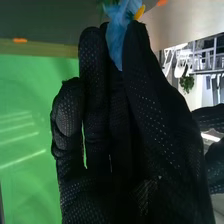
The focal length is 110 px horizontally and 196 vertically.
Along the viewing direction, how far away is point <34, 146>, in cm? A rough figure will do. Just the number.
102
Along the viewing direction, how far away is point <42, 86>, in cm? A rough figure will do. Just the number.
102
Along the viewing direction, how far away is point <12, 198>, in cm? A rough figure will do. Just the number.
96
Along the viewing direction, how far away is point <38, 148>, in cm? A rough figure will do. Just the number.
104
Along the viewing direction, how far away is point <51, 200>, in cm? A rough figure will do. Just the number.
116
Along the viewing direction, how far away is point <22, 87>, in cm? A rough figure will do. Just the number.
94
